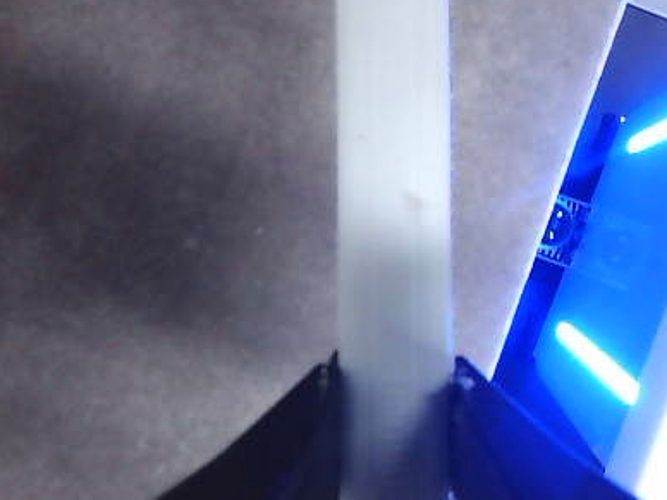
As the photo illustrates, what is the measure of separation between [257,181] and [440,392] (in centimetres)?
11.0

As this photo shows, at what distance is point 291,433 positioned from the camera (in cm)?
10.3

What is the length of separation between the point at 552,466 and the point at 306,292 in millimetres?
127

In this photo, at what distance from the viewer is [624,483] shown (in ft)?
0.713

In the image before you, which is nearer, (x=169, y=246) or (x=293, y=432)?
(x=293, y=432)

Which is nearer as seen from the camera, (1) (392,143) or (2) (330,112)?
(1) (392,143)

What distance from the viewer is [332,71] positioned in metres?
0.210

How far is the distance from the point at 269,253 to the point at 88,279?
0.156 ft

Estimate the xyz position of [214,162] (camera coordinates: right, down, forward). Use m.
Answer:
(-0.032, -0.024, 0.212)

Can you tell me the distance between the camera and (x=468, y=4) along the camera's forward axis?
209 mm

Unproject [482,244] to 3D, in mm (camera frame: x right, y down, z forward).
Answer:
(41, -1, 213)

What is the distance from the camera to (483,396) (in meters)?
0.112

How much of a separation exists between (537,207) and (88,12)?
13.1 cm

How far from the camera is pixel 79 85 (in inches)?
8.30

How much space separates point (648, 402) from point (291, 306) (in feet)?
0.347

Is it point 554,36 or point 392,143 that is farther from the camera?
point 554,36

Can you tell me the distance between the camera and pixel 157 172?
0.212 m

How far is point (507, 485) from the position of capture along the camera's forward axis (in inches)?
3.49

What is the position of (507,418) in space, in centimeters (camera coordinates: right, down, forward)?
(2.4, 2.3, 10.5)

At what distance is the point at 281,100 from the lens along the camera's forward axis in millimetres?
211

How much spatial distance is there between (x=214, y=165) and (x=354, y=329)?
0.355ft
